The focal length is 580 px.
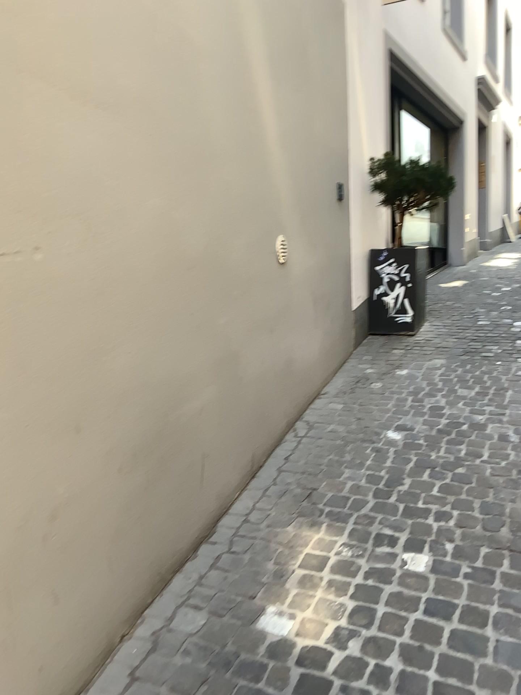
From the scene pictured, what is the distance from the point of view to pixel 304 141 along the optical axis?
138 inches

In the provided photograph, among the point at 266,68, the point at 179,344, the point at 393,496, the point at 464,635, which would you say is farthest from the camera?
the point at 266,68

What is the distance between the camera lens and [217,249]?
94.6 inches

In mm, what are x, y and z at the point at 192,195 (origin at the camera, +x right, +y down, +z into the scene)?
(-262, -569, 2195)

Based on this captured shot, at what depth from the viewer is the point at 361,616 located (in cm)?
178

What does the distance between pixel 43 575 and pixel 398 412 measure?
236 centimetres

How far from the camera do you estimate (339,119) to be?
434 cm

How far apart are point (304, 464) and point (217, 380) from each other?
2.36ft

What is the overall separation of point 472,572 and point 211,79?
2.09m

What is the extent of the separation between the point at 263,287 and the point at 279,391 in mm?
589

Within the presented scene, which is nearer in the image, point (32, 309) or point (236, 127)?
point (32, 309)

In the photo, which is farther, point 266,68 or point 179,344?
point 266,68

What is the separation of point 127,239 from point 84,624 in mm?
1130

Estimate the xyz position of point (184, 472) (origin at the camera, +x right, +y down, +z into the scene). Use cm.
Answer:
(-29, 48, 217)

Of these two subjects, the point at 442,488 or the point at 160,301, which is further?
the point at 442,488

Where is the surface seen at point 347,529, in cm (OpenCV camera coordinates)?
(33, 72, 225)

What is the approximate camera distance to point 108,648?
1.74 metres

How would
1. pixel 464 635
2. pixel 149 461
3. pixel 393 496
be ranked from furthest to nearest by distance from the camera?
pixel 393 496, pixel 149 461, pixel 464 635

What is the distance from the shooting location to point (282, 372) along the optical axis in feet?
10.4

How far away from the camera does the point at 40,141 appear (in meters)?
1.44

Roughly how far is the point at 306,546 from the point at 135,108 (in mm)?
1645

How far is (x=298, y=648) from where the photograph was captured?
5.51 ft

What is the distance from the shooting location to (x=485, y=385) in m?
3.71
